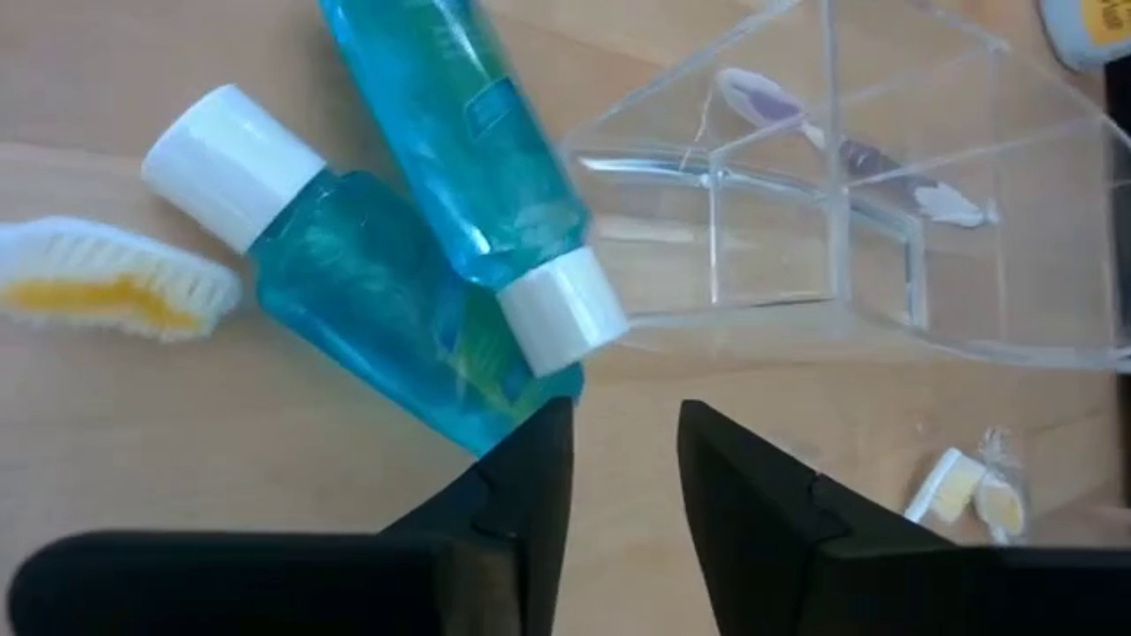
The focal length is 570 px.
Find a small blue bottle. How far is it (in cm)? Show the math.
Position in the image: (363, 288)
Opposite edges: (311, 339), (413, 211)
Apparent size = √((413 − 311)² + (339 − 211)²) = 164 px
True size ≈ 3.2 cm
Distance = focal length × true size / apparent size = 570 × 3.2 / 164 = 11.1 cm
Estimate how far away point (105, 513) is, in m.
0.100
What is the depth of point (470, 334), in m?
0.117
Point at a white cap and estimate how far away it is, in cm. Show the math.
Position in the image: (230, 166)
Opposite edges: (177, 121), (281, 211)
Apparent size = √((281 − 177)² + (211 − 121)²) = 138 px
True size ≈ 2.2 cm
Distance = focal length × true size / apparent size = 570 × 2.2 / 138 = 9.1 cm
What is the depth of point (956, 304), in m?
0.278
